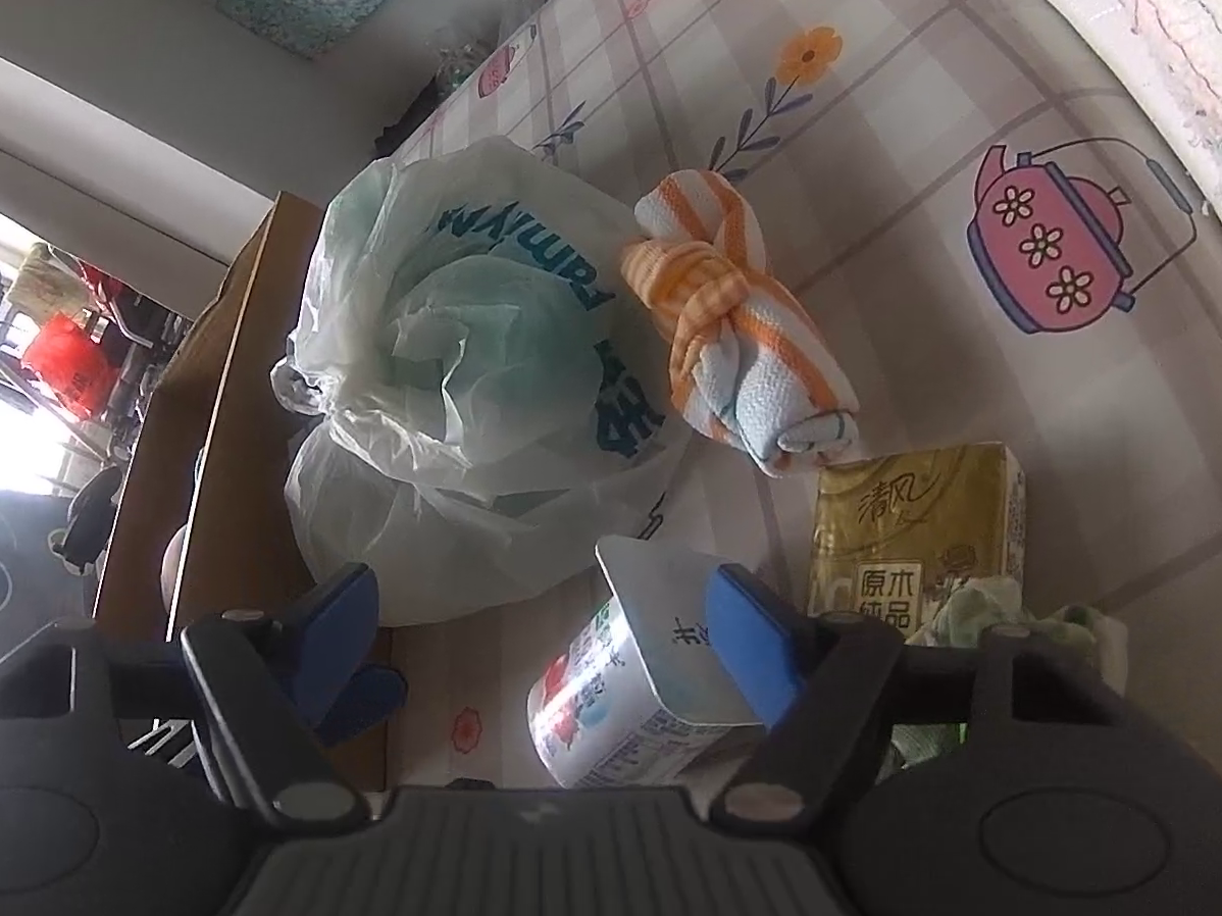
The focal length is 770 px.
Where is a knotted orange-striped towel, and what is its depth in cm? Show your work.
Position in the image: (744, 317)
Edge pixels: (668, 367), (795, 296)
Span in pixels = √((795 - 668)² + (367 - 296)²) = 145 px
Real span ≈ 4.8 cm
Depth = focal length × real span / span in pixels = 770 × 4.8 / 145 = 25.5 cm
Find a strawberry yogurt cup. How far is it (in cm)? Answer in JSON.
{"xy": [630, 696], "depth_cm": 18.9}
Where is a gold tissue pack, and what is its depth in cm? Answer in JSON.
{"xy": [917, 532], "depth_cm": 16.5}
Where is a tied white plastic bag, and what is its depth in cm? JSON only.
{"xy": [478, 380], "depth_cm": 28.0}
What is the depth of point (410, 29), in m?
1.916
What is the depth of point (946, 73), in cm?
23.8
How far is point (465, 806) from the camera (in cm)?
5.7
